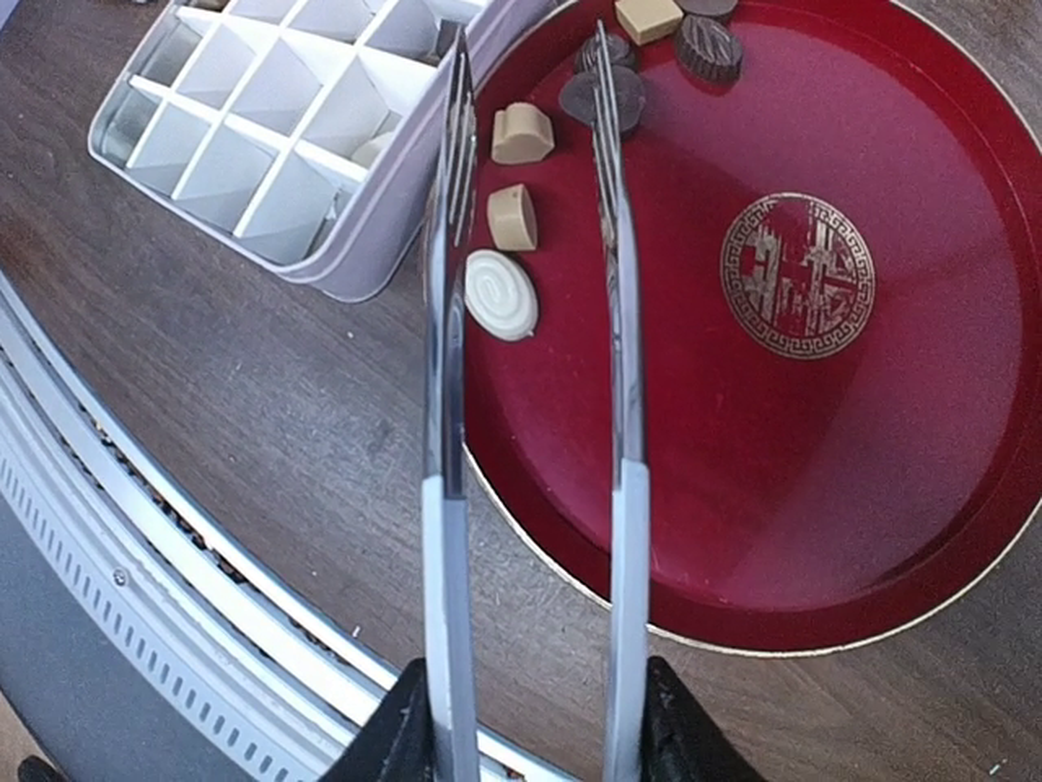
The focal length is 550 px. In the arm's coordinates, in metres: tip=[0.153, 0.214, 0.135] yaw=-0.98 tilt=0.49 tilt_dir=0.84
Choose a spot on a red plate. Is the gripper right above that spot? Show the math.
Red plate: at (844, 406)
Where the gripper would land: (576, 550)
Gap right in the image ~ 0.112 m
Gap up in the image ~ 0.051 m
Image right, in the arm's axes = (cos(yaw), sin(yaw)) = (cos(-0.98), sin(-0.98)) = (0.557, -0.830)
Image up, in the arm's axes = (-sin(yaw), cos(yaw)) = (0.830, 0.557)
Move = gap right * image right + gap up * image up = 0.112 * (0.557, -0.830) + 0.051 * (0.830, 0.557) = (0.105, -0.065) m
Target = tip + move = (0.153, 0.214) + (0.105, -0.065) = (0.258, 0.149) m
Distance to move = sqrt(0.105**2 + (-0.065)**2) = 0.123 m
Lined up (within 0.02 m)? 0.123 >= 0.02, so no
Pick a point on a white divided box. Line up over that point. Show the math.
White divided box: at (254, 113)
Where the gripper would land: (576, 550)
Gap right in the image ~ -0.136 m
Gap up in the image ~ 0.188 m
Image right, in the arm's axes = (cos(yaw), sin(yaw)) = (cos(-0.98), sin(-0.98)) = (0.557, -0.830)
Image up, in the arm's axes = (-sin(yaw), cos(yaw)) = (0.830, 0.557)
Move = gap right * image right + gap up * image up = -0.136 * (0.557, -0.830) + 0.188 * (0.830, 0.557) = (0.080, 0.218) m
Target = tip + move = (0.153, 0.214) + (0.080, 0.218) = (0.233, 0.432) m
Distance to move = sqrt(0.080**2 + 0.218**2) = 0.232 m
Lined up before moving (within 0.02 m)? 0.232 >= 0.02, so no
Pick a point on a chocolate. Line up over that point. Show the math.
Chocolate: at (710, 52)
Where the gripper would land: (576, 550)
Gap right in the image ~ 0.066 m
Gap up in the image ~ 0.204 m
Image right, in the arm's axes = (cos(yaw), sin(yaw)) = (cos(-0.98), sin(-0.98)) = (0.557, -0.830)
Image up, in the arm's axes = (-sin(yaw), cos(yaw)) = (0.830, 0.557)
Move = gap right * image right + gap up * image up = 0.066 * (0.557, -0.830) + 0.204 * (0.830, 0.557) = (0.206, 0.059) m
Target = tip + move = (0.153, 0.214) + (0.206, 0.059) = (0.359, 0.273) m
Distance to move = sqrt(0.206**2 + 0.059**2) = 0.214 m
Lined up before moving (within 0.02 m)? 0.214 >= 0.02, so no
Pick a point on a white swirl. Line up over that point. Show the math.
White swirl: at (500, 294)
Where the gripper would land: (576, 550)
Gap right in the image ~ -0.027 m
Gap up in the image ~ 0.098 m
Image right, in the arm's axes = (cos(yaw), sin(yaw)) = (cos(-0.98), sin(-0.98)) = (0.557, -0.830)
Image up, in the arm's axes = (-sin(yaw), cos(yaw)) = (0.830, 0.557)
Move = gap right * image right + gap up * image up = -0.027 * (0.557, -0.830) + 0.098 * (0.830, 0.557) = (0.066, 0.077) m
Target = tip + move = (0.153, 0.214) + (0.066, 0.077) = (0.219, 0.291) m
Distance to move = sqrt(0.066**2 + 0.077**2) = 0.101 m
Lined up before moving (within 0.02 m)? 0.101 >= 0.02, so no
